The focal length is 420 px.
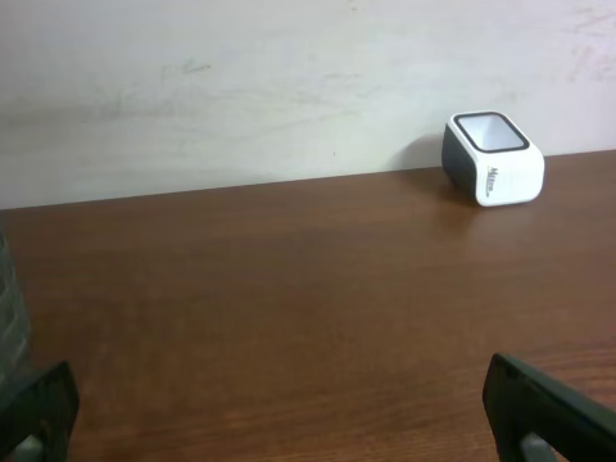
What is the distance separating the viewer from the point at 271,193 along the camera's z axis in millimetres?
596

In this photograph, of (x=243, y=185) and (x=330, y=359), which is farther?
(x=243, y=185)

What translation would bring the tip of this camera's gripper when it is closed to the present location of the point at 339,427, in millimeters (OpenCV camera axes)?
(27, 95, 177)

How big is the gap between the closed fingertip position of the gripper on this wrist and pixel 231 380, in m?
0.233

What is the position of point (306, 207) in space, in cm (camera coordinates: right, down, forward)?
(-0.3, -3.1, 55.1)

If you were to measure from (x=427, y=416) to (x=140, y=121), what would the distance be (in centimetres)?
50.5

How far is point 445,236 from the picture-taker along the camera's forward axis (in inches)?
18.62

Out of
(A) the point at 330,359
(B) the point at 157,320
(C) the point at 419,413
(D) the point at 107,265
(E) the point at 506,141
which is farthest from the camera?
(E) the point at 506,141

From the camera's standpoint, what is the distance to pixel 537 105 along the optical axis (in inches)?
25.27

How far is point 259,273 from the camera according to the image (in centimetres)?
42.4

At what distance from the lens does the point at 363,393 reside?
29.6 cm

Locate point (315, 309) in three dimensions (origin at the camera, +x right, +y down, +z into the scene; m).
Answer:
(0.006, 0.070, 0.374)

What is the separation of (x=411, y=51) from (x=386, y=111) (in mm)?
83

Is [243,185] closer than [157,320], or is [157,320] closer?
[157,320]

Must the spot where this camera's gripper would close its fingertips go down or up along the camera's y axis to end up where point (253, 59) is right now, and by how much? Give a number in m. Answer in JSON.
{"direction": "up", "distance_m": 0.262}

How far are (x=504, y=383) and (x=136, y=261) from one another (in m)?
0.433

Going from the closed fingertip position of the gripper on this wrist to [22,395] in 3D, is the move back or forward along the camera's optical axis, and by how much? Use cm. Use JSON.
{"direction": "back", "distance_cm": 2.3}

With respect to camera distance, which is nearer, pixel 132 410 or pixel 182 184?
pixel 132 410

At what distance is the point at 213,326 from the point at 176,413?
8.8 cm

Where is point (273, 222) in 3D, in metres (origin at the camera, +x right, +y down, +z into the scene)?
(-0.043, -0.010, 0.519)

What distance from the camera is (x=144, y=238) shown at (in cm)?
50.0

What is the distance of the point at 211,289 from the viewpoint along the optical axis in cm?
40.5

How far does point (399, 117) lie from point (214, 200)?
0.295m

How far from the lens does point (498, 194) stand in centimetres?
52.6

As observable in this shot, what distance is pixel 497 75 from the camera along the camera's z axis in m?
0.610

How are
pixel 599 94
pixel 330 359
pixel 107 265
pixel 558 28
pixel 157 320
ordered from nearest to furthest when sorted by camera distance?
pixel 330 359 → pixel 157 320 → pixel 107 265 → pixel 558 28 → pixel 599 94

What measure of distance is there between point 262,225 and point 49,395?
43.5 centimetres
